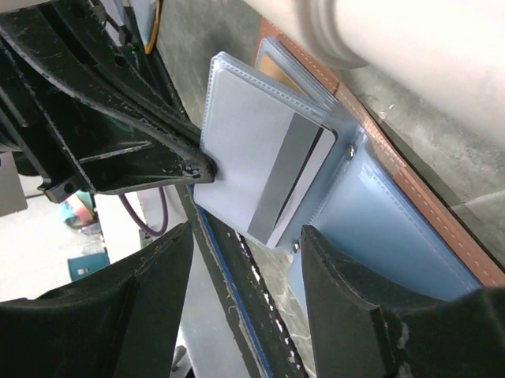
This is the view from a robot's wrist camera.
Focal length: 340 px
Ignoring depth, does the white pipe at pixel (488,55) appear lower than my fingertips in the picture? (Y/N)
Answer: N
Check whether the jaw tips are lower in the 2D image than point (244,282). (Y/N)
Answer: N
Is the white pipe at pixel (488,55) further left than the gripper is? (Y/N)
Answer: N
